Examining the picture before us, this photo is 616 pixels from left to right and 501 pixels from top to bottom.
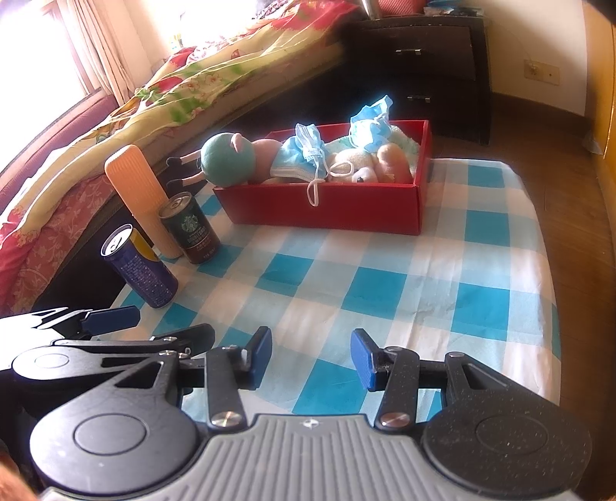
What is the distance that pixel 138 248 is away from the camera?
293mm

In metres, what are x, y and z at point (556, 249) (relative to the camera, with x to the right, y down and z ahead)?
(0.590, -0.045, 0.501)

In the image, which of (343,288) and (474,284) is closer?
(474,284)

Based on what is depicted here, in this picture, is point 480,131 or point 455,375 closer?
point 455,375

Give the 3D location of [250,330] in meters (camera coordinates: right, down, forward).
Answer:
(-0.063, 0.065, 0.293)

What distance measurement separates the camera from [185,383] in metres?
0.082

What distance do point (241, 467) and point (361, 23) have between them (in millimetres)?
1168

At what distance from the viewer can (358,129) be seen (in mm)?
312

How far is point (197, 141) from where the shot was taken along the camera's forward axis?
24.44 inches

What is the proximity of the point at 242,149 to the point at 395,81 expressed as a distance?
0.854 metres

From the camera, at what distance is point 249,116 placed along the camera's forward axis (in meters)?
0.703

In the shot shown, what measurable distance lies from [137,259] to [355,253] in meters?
0.255

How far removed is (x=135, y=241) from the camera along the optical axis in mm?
290

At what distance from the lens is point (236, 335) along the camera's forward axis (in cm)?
29.3

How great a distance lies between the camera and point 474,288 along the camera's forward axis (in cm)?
24.5

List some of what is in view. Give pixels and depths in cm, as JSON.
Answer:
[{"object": "floral quilt", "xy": [193, 85], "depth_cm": 58.7}]

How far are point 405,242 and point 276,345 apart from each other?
0.178 metres

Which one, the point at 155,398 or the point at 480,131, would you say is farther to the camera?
the point at 480,131
